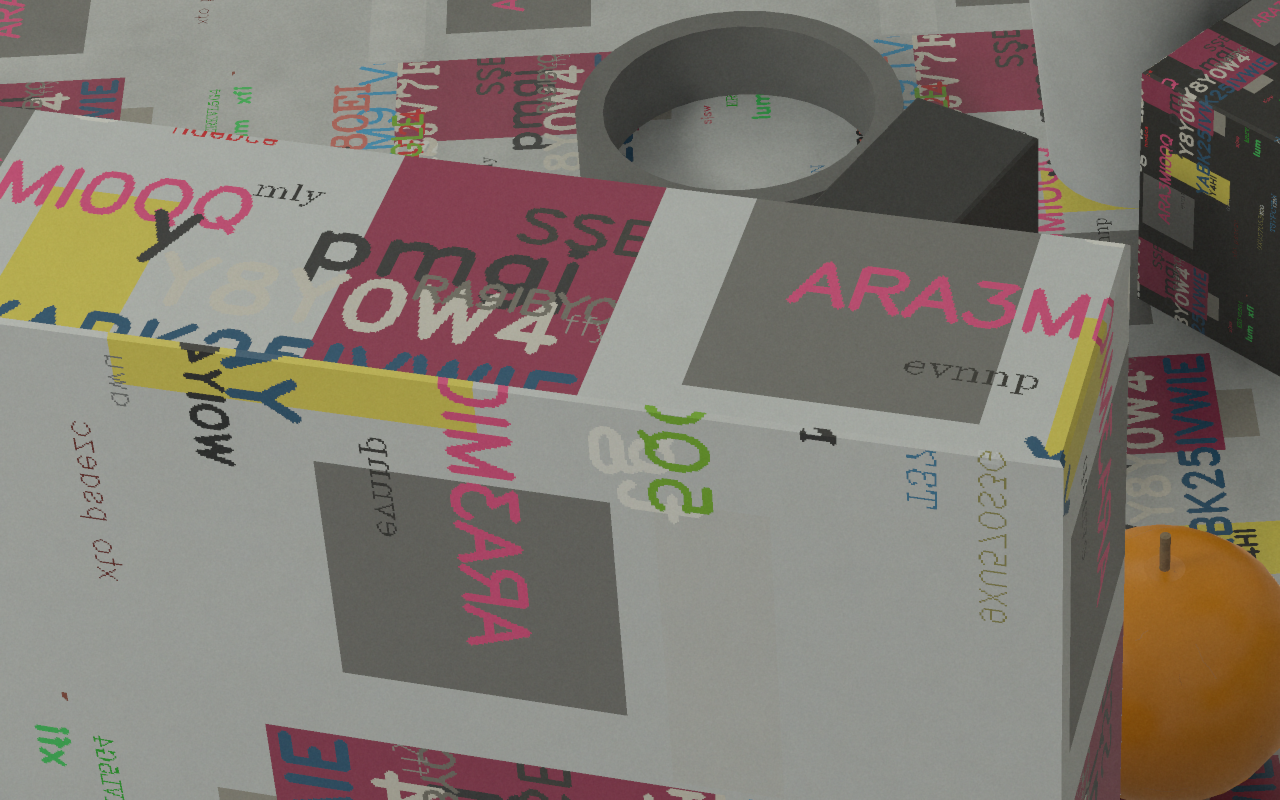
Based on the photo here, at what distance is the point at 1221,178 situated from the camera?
1.143 meters

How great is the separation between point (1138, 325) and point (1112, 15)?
0.083m

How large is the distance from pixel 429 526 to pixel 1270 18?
1.553 ft

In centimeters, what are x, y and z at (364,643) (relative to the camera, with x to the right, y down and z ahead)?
(-4.8, 4.2, 77.1)

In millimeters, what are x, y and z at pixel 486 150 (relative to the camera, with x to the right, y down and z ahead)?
(-44, -71, 1263)

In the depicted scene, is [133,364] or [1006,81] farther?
[1006,81]

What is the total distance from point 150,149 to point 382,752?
0.376 feet

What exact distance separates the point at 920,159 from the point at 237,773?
35.0 centimetres

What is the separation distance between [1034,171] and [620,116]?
184mm

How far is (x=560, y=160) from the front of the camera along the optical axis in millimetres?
1257

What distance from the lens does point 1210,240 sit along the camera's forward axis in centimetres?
115.9

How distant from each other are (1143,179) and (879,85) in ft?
0.326

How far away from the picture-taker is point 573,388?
72.2cm

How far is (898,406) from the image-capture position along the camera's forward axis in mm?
714

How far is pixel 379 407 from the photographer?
733 mm

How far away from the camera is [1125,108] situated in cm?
119.9

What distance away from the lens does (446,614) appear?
76.1 centimetres

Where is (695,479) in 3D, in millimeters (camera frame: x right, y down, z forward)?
(9, 13, 725)

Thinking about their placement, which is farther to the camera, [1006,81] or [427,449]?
[1006,81]

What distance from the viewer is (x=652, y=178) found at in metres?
1.209
